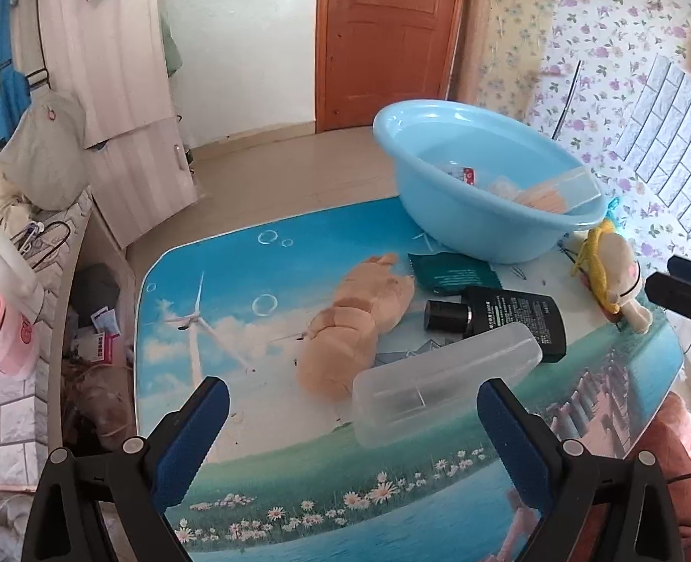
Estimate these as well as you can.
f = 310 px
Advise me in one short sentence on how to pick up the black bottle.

Grip it firmly around its flat body rather than by the cap.

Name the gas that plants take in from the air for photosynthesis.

Carbon dioxide

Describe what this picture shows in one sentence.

A scenic printed table in a room holds a basin, a black bottle, a translucent plastic box, a packet and a few other items, with black and blue gripper jaws in the foreground.

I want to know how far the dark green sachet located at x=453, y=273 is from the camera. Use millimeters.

approx. 256 millimetres

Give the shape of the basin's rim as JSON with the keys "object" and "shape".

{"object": "basin rim", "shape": "round"}

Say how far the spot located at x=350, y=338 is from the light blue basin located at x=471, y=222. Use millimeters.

approx. 139 millimetres

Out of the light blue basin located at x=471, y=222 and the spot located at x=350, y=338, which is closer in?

the spot located at x=350, y=338

